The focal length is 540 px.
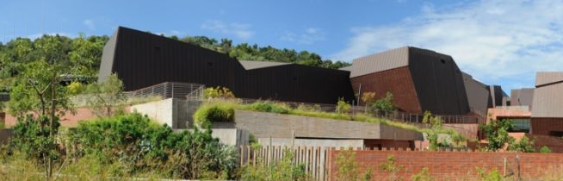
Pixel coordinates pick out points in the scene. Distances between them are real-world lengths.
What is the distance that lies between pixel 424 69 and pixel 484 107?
65.3 feet

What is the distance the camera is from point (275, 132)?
27318mm

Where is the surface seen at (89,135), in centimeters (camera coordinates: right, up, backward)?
(-385, -92, -1142)

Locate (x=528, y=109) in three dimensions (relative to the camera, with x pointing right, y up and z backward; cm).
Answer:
(2353, -176, -5002)

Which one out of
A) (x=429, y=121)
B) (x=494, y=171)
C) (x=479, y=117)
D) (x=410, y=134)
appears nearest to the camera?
(x=494, y=171)

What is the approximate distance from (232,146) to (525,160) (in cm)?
891

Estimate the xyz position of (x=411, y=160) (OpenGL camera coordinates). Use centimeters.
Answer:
(321, -174, -1323)

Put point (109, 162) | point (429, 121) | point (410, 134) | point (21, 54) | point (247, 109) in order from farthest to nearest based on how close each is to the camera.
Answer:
point (429, 121) → point (410, 134) → point (247, 109) → point (109, 162) → point (21, 54)

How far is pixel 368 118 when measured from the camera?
3120cm

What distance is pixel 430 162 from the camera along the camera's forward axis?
13682 mm

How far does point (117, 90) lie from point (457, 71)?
32481 millimetres

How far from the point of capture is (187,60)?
123ft

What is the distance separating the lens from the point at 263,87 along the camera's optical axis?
138 feet

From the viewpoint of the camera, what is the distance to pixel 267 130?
2704 centimetres

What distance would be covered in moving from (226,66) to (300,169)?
29088 millimetres

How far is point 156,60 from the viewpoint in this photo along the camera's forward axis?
36.2 meters

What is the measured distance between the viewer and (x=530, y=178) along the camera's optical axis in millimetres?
14310

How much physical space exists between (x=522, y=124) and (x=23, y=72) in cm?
5068

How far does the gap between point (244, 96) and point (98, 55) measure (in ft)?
111

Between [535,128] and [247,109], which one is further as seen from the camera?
[535,128]

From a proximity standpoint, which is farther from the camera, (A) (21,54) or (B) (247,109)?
(B) (247,109)

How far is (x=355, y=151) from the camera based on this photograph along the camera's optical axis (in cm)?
1204

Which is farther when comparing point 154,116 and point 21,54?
point 154,116
